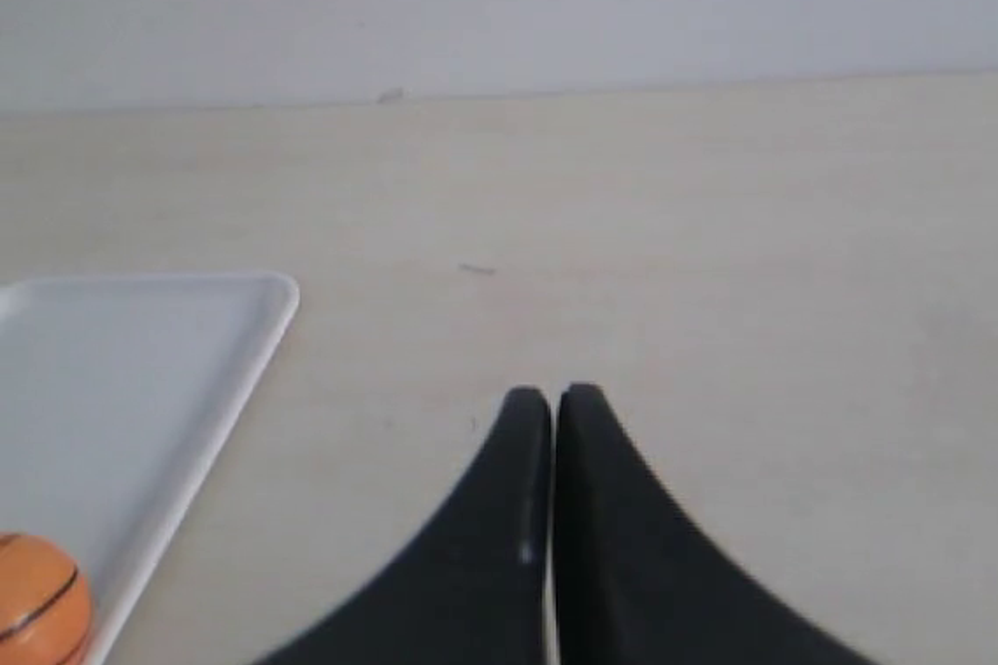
Along the approach vector, what's the offset from the TCP to the tray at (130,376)? Answer: 11.2 in
Tell me the sideways distance I'd have to cover to line up with the tray. Answer: 8.4 in to the left
